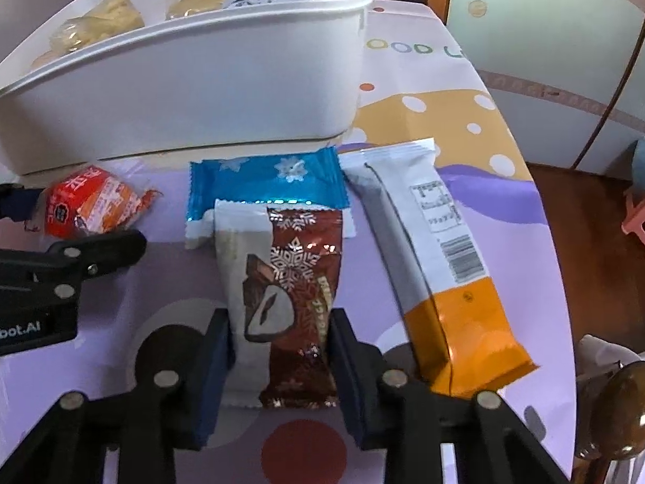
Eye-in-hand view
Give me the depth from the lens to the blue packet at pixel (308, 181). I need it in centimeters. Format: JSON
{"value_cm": 14.5}
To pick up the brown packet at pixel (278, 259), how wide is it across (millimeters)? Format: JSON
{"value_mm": 37}
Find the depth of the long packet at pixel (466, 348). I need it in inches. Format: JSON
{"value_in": 3.8}
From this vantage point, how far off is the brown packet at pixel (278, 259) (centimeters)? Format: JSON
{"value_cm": 12.2}
